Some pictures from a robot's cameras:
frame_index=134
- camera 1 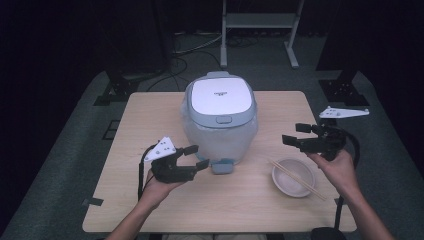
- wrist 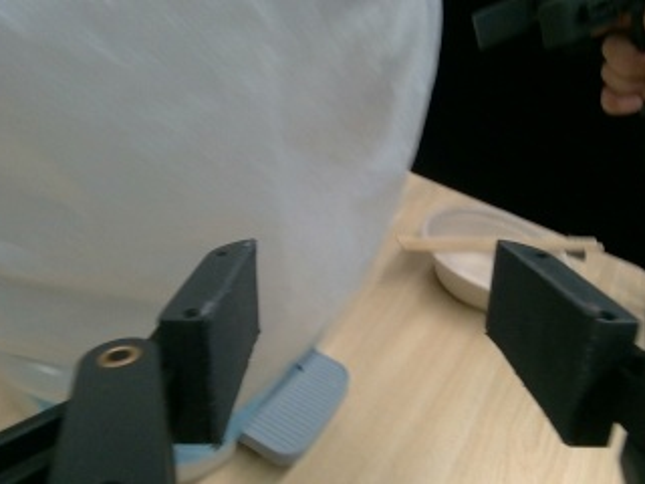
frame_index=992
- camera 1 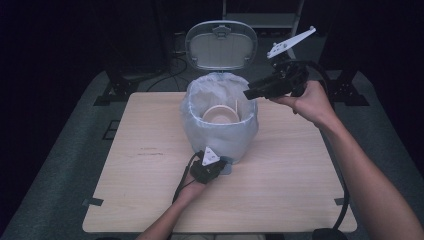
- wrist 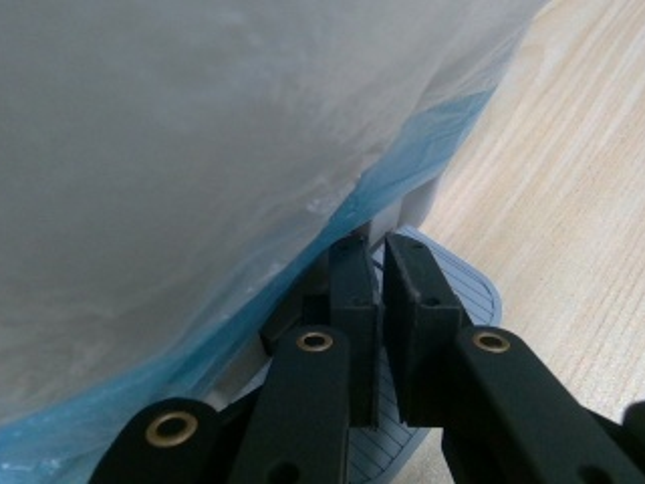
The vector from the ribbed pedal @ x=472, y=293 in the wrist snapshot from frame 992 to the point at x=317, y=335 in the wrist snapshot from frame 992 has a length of 6.5 cm.
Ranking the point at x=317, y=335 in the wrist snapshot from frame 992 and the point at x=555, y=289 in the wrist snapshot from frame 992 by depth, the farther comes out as the point at x=555, y=289 in the wrist snapshot from frame 992.
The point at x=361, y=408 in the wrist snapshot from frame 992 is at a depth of 7.8 cm.
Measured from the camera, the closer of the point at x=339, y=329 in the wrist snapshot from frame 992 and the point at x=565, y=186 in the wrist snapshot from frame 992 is the point at x=339, y=329 in the wrist snapshot from frame 992.
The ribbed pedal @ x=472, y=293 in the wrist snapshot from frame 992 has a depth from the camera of 12.0 cm.
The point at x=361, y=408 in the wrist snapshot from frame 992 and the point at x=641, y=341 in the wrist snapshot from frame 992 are 8.9 cm apart.
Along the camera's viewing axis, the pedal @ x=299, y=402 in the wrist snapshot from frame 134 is 24.3 cm out.
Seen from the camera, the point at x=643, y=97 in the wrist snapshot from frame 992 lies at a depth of 18.2 cm.
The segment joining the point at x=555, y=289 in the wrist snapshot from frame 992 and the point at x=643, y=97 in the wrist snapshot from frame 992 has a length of 11.7 cm.
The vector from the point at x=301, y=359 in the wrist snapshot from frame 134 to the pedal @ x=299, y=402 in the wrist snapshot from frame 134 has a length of 2.9 cm.
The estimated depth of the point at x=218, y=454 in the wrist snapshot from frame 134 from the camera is 23.5 cm.
